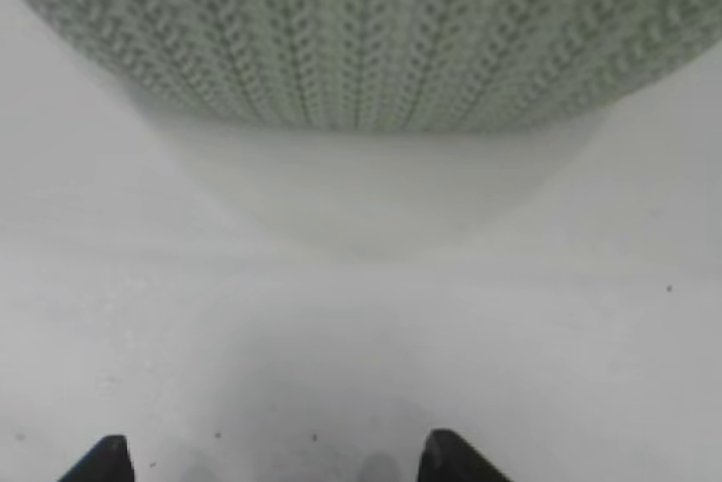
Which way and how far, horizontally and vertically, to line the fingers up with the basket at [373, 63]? Right: 0.6 inches and up: 2.5 inches.
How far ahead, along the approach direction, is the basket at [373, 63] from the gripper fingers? 0.5 inches.
